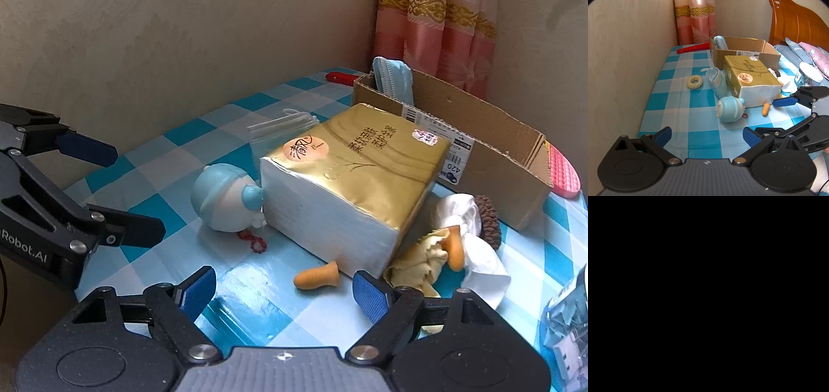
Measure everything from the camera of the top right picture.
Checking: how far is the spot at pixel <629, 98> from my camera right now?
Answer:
About 7.0 in
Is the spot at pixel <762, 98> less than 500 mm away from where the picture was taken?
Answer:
Yes
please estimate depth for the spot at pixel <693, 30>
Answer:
About 21.1 in
